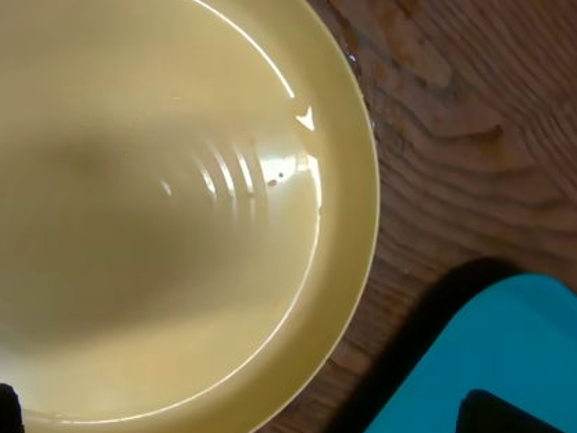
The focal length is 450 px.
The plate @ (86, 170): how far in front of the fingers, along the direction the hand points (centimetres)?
8.5
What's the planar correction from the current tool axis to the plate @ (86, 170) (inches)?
2.1 to the left, 1.1 up
